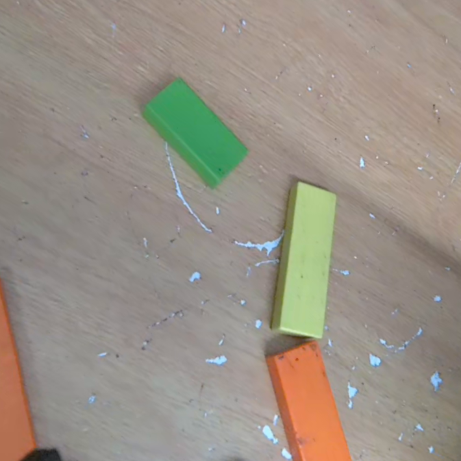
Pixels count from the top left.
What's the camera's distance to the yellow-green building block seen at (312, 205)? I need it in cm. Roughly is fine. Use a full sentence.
From the lens, the yellow-green building block seen at (312, 205) is about 29 cm away.

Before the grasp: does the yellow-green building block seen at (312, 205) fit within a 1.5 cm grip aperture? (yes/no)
No

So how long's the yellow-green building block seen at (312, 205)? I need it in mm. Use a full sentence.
Tip to tip, the yellow-green building block seen at (312, 205) measures about 87 mm.

